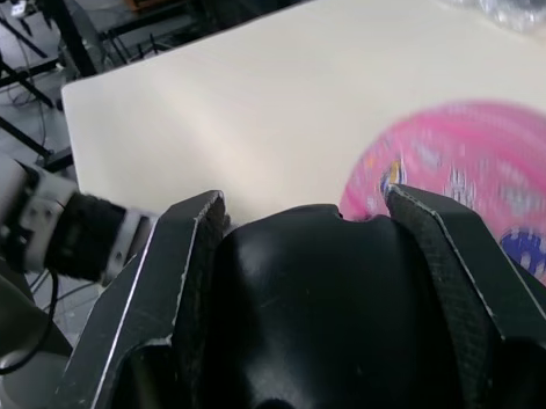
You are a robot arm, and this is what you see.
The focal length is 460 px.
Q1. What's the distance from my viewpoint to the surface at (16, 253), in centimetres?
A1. Maybe 30.2 cm.

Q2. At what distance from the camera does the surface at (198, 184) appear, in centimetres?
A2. I'd say 53.0 cm.

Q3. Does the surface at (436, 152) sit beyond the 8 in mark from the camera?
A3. Yes

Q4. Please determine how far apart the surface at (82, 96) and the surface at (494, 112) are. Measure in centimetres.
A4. roughly 65.4 cm

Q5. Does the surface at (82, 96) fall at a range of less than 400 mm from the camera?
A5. No

